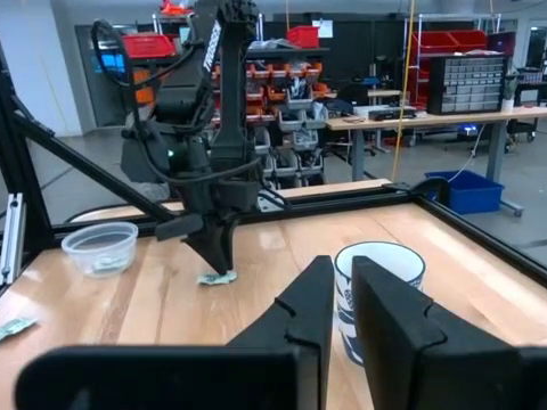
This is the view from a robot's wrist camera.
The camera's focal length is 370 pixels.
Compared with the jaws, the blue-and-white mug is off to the right.
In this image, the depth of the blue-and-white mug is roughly 0.371 metres.
